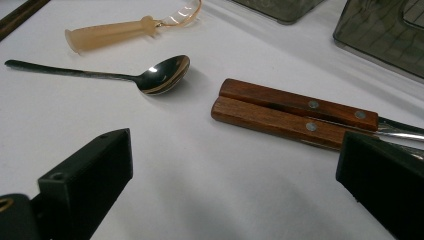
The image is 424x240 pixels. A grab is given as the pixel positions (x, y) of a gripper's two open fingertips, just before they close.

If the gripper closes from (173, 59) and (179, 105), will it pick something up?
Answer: Yes

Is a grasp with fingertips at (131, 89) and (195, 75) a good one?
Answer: No

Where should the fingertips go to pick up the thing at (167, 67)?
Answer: [[162, 116], [168, 55]]

